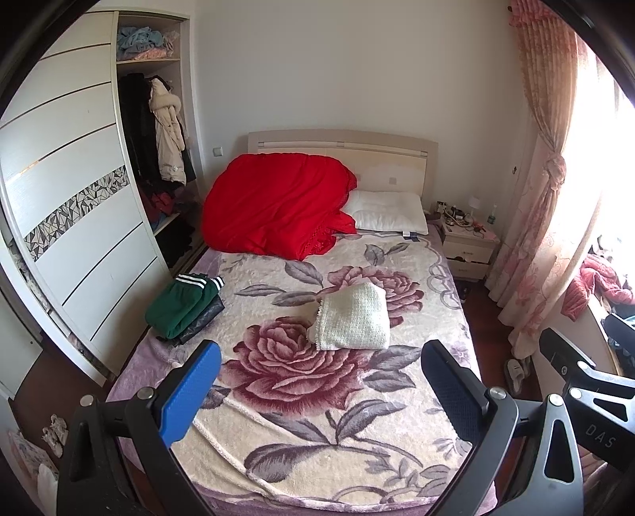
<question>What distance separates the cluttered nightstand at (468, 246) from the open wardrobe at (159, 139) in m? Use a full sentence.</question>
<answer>The cluttered nightstand at (468, 246) and the open wardrobe at (159, 139) are 2.52 meters apart.</answer>
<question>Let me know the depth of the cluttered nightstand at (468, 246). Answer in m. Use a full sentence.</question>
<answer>Along the camera's viewing axis, the cluttered nightstand at (468, 246) is 1.61 meters out.</answer>
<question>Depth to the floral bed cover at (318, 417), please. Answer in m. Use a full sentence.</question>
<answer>The estimated depth of the floral bed cover at (318, 417) from the camera is 0.61 meters.</answer>
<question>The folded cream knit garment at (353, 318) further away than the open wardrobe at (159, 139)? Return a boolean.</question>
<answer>false</answer>
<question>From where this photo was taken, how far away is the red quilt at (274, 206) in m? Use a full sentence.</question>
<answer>The distance between the lens and the red quilt at (274, 206) is 1.23 meters.</answer>
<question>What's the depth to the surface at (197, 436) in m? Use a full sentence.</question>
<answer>The surface at (197, 436) sits 0.53 meters from the camera.</answer>
